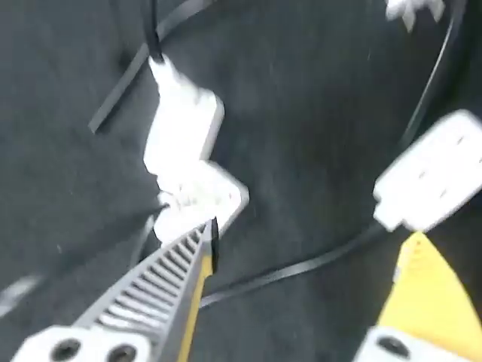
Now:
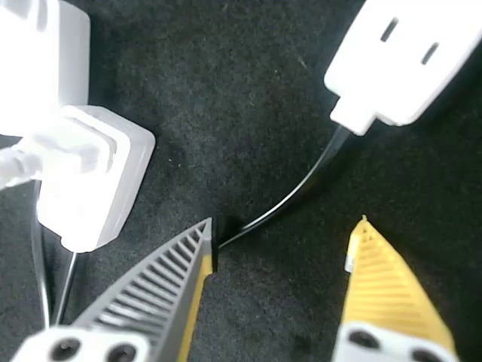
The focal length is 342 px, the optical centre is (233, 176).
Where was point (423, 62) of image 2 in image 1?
[440, 196]
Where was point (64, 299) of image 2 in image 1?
hidden
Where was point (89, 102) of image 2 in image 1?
[210, 158]
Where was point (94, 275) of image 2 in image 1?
hidden
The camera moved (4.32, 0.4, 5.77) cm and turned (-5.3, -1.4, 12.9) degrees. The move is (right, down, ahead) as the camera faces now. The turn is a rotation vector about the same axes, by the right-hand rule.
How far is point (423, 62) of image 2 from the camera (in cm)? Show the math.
Same point in image 1: (440, 196)
Lens distortion: small
Corrected for the turn = (440, 196) rotated by (5.3, 1.4, -12.9) degrees = (448, 116)
Parallax in y = 116 − 62 = 54 px
Pixels from centre = 116 − 176 = -60 px
Depth = (focal length × move down − pixels from centre × move ahead) / parallax = (342 × 0.4 − (-60) × 5.77) / 54 = (136.8 − (-346.2)) / 54 = 483 / 54 = 8.9 cm
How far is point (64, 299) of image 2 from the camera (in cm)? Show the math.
Same point in image 1: hidden, so can't triangulate
Depth ≈ 14.8 cm
